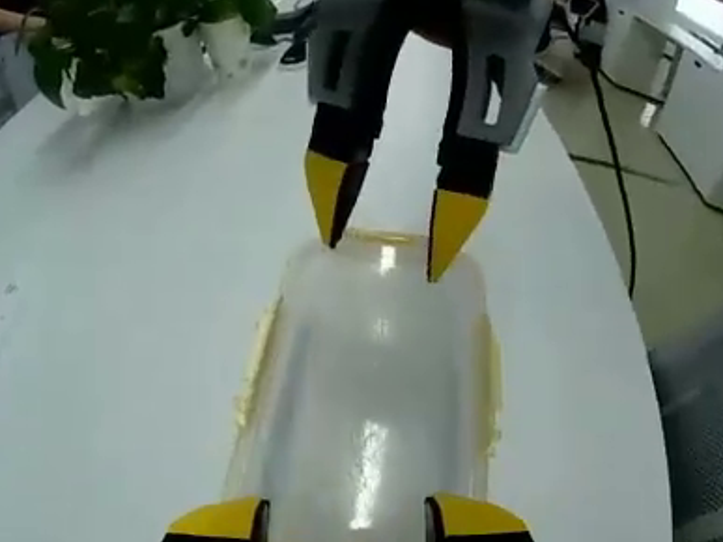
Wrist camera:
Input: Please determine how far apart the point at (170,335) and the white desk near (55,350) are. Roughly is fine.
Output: 121 millimeters
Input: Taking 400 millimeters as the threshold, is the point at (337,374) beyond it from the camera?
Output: no
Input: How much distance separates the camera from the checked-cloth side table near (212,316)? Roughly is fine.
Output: I can't answer that: there isn't a checked-cloth side table in the photo.
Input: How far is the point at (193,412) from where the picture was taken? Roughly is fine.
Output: 228 millimeters
